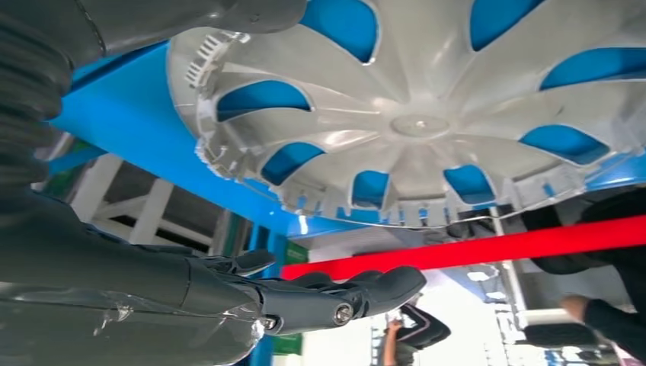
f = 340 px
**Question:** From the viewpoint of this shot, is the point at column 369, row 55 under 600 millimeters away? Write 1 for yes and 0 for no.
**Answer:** 1

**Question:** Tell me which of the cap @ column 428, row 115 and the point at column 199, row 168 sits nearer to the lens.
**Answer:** The cap @ column 428, row 115.

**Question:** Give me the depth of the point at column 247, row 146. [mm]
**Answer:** 378 millimeters.

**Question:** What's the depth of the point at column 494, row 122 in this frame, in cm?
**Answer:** 35.4 centimeters.

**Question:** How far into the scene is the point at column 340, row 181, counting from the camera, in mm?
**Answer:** 454 millimeters.

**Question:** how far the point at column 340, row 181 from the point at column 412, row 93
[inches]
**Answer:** 6.6 inches.

